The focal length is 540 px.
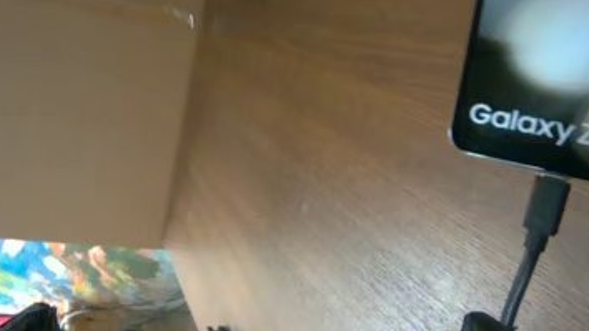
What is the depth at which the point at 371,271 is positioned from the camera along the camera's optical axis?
374mm

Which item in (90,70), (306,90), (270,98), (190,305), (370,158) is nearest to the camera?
(370,158)

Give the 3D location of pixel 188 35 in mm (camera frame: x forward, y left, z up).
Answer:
(837, 168, 205)

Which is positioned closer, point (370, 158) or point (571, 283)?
point (571, 283)

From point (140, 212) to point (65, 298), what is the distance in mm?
1775

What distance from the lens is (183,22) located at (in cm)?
82.8

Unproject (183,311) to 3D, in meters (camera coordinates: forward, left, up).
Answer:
(2.500, 0.513, -0.672)

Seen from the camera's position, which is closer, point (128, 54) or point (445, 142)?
point (445, 142)

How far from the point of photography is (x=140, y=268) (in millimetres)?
2507

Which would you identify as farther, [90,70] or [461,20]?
[90,70]

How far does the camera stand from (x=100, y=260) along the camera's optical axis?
95.49 inches

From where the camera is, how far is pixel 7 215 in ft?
2.73

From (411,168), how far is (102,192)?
2.141ft

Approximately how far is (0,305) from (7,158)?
1.83 meters

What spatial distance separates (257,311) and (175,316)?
6.799 feet

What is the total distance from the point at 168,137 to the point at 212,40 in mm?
191

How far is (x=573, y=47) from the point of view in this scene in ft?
0.56

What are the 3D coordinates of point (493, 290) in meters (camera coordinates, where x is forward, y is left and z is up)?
(0.281, -0.099, -0.062)

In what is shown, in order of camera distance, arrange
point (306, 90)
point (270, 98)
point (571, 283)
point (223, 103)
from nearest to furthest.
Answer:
point (571, 283) → point (306, 90) → point (270, 98) → point (223, 103)

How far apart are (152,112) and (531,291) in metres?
0.70

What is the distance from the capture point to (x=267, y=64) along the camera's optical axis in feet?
1.89

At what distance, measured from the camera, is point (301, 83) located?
495 mm

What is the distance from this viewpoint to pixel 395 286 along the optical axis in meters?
0.35
